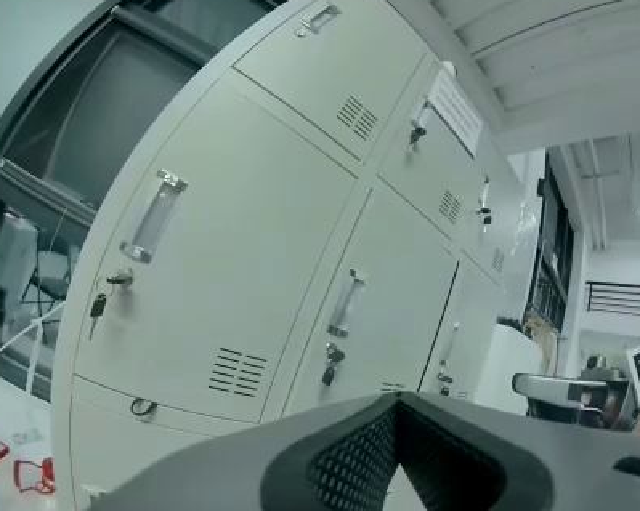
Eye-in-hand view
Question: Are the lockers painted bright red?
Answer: No, they are a pale colour.

Question: please estimate depth for the point at x=589, y=321
Answer: Approximately 325.0 centimeters.

Question: What's the depth of the lockers located at x=260, y=276 in this frame?
Answer: Approximately 34.1 centimeters.

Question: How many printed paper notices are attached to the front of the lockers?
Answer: One.

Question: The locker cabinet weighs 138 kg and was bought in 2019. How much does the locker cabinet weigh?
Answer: The locker cabinet weighs 138 kg.

Question: How much greater is the camera distance to the point at x=550, y=193 than to the point at x=199, y=370?
Answer: Approximately 282.0 centimeters.

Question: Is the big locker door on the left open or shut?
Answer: The big locker door on the left is shut.

Question: Tell me the distance between the point at x=337, y=149 and the lockers located at x=260, y=276.
Answer: Approximately 23.4 centimeters.

